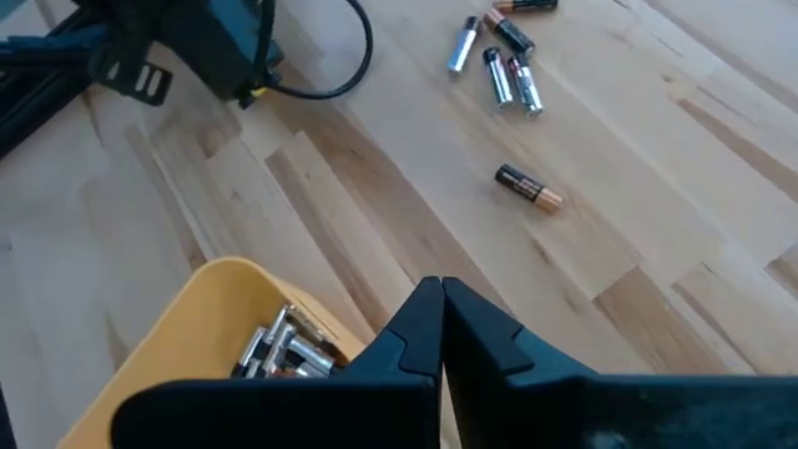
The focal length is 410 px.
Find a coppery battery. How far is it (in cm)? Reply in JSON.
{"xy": [511, 178], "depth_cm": 28.5}
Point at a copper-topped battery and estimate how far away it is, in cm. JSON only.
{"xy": [500, 25], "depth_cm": 31.7}
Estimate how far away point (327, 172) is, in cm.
33.4
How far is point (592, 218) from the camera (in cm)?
27.5
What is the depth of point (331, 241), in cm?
31.9
